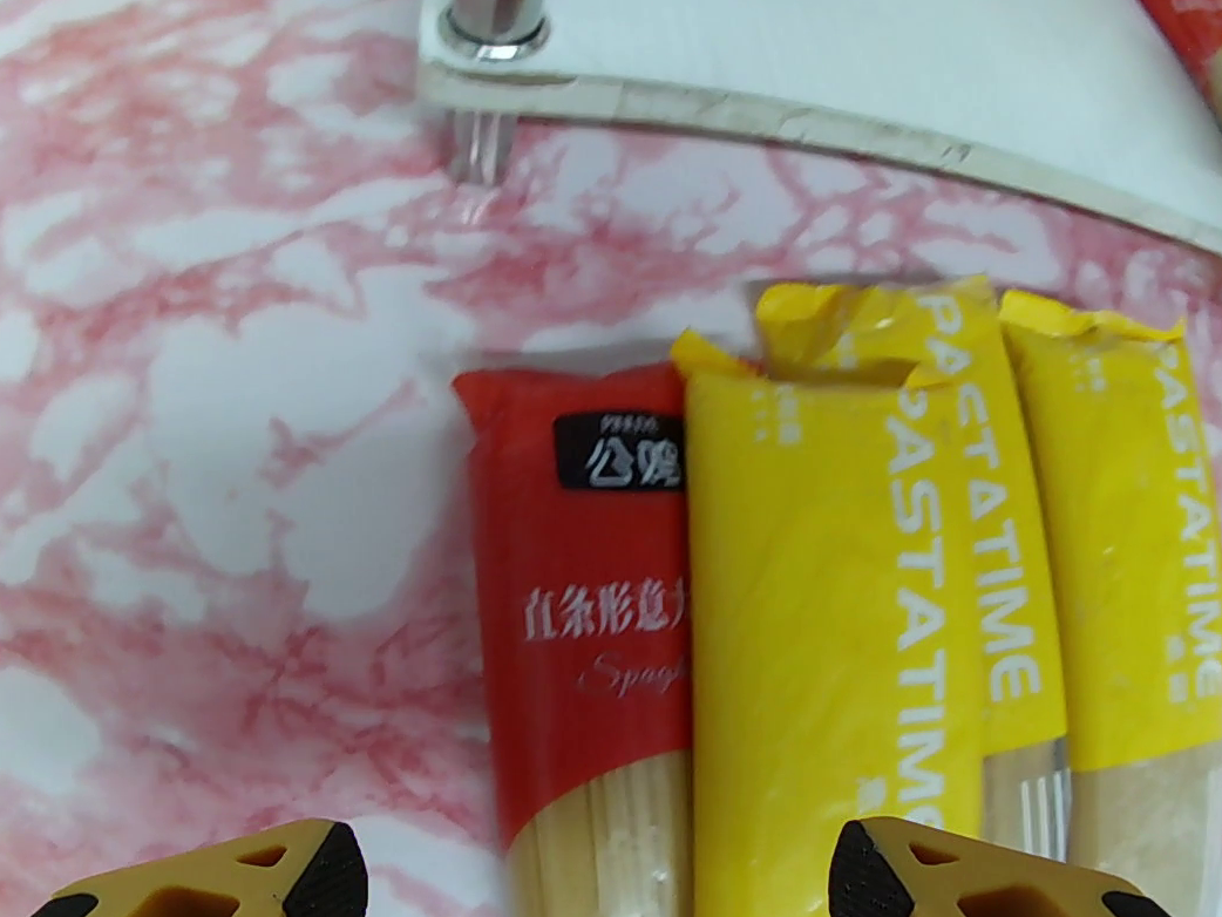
Which way, rightward or leftward in the camera's view, must the yellow spaghetti pack seen at (x=1108, y=386) be slid to knock into the red pack seen at (x=576, y=461)?
leftward

Shifting the red pack seen at (x=576, y=461) which way, right or left in the camera view, would widen the horizontal gap between it and the yellow spaghetti pack seen at (x=1108, y=386)?
left

